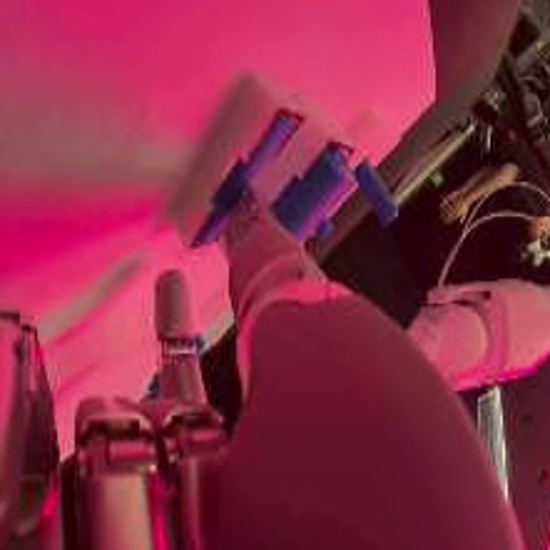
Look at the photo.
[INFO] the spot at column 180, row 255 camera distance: 6 inches.
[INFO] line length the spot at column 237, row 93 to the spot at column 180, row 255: 3 inches.
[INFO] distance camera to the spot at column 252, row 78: 4 inches.
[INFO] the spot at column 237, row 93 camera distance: 4 inches.
